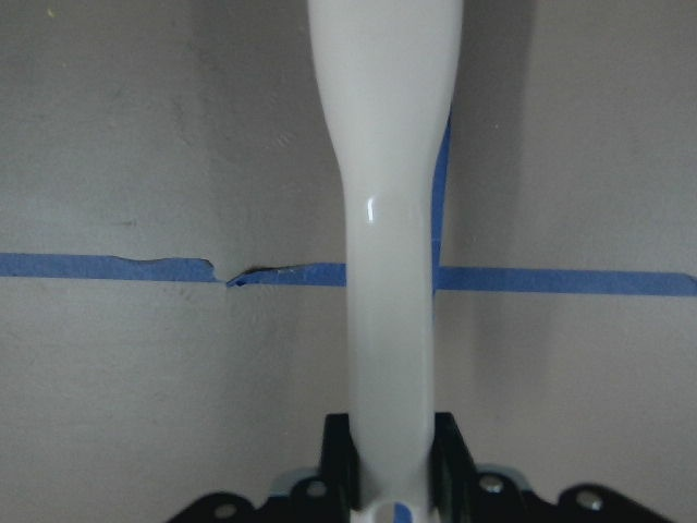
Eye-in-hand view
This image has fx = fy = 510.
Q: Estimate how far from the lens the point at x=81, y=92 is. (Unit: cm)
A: 18 cm.
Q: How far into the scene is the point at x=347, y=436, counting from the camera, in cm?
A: That's 14 cm.
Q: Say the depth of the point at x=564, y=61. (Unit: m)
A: Its depth is about 0.17 m.
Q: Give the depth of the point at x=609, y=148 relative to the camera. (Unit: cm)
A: 18 cm, roughly.
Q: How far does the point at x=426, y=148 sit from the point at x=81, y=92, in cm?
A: The distance is about 13 cm.
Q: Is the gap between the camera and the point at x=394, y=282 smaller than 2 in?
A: Nope.
